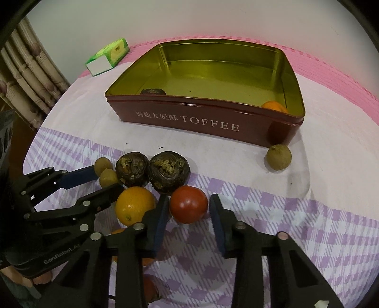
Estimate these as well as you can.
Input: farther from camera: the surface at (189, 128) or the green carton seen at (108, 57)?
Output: The green carton seen at (108, 57).
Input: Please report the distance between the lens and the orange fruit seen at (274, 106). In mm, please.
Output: 119 millimeters.
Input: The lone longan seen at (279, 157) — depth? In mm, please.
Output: 113 millimeters.
